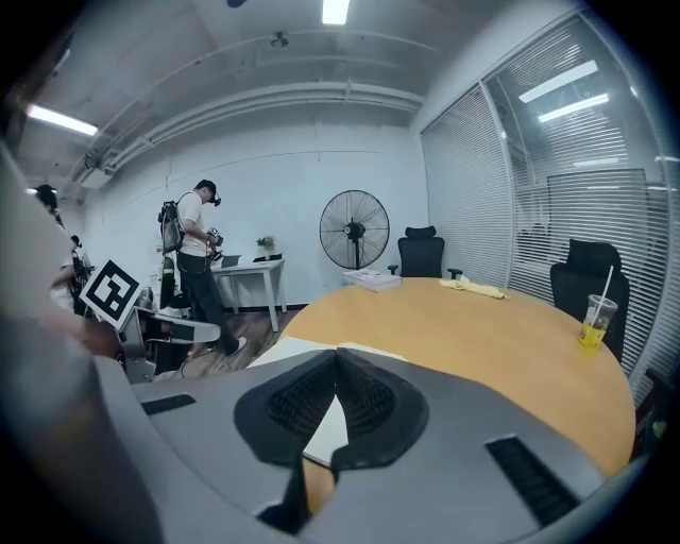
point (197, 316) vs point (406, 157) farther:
point (406, 157)
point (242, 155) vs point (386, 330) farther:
point (242, 155)
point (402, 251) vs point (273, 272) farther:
point (273, 272)
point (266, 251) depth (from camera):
1.93 m
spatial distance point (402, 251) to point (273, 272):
1.63 m
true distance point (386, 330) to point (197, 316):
1.63 m
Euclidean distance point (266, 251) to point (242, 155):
1.38 m
